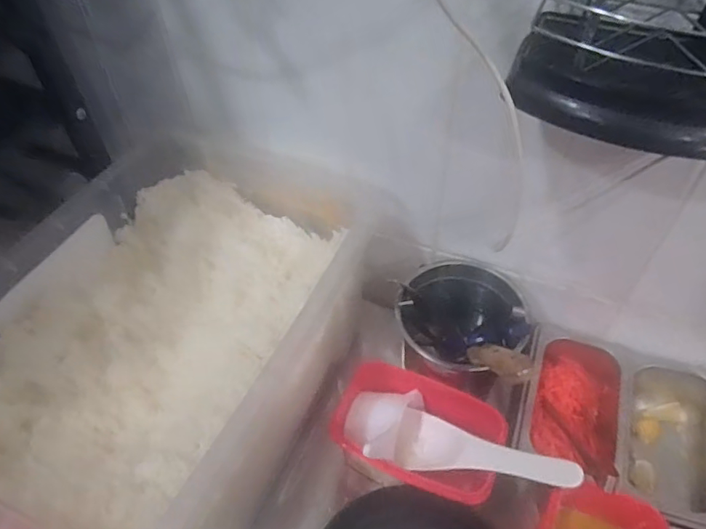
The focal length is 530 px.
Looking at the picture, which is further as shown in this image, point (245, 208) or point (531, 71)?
point (245, 208)

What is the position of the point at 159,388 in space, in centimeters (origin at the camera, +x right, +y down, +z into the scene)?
(-19.0, 12.1, 52.4)

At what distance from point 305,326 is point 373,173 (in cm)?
19.5

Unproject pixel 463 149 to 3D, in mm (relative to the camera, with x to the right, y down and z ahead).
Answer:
(103, -107, 498)

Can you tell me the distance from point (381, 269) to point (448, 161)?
6.79 inches

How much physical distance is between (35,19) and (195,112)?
17.2cm

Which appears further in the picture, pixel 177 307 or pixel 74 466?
pixel 177 307

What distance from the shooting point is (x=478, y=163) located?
1.651ft

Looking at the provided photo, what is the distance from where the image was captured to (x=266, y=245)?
60.1 cm

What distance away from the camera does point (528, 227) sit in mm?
538

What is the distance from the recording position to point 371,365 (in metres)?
0.57

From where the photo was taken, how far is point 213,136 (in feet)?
1.98

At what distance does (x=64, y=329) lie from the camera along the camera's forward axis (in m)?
0.52

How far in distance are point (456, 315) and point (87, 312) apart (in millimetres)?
392

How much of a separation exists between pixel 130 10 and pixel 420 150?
0.32 m

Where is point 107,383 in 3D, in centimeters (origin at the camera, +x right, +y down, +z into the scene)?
(-23.4, 11.4, 51.1)

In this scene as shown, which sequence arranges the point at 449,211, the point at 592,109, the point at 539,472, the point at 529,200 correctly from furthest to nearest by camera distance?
the point at 449,211
the point at 529,200
the point at 539,472
the point at 592,109

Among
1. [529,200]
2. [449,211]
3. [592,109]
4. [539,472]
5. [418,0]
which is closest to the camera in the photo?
[592,109]

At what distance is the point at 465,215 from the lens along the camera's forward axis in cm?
55.8

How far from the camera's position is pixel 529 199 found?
20.18 inches

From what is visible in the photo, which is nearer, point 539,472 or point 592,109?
point 592,109

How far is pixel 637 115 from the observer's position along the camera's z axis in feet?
1.08

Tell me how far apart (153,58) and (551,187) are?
0.43 m
